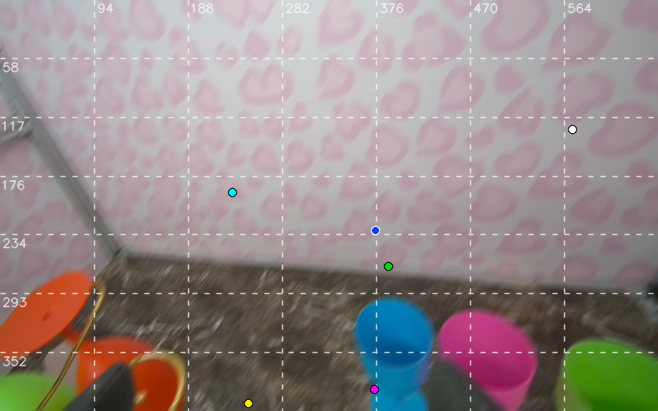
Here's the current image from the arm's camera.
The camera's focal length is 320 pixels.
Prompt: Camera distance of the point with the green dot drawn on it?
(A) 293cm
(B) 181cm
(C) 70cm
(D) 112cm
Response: C

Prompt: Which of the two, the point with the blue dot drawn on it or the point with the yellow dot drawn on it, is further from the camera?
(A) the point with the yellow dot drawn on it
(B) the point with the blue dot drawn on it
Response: B

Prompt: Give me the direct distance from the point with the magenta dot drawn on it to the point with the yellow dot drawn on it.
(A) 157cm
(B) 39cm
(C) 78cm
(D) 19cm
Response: D

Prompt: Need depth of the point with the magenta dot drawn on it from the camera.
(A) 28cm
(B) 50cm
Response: B

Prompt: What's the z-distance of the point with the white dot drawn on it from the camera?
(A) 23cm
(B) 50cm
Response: B

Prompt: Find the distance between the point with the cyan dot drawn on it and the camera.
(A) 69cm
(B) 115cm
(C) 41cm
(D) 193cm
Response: A

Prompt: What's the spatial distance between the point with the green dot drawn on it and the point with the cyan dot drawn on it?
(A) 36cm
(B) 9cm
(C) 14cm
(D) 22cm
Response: A

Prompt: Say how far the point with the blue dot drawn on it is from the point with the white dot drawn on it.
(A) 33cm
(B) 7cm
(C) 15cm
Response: A

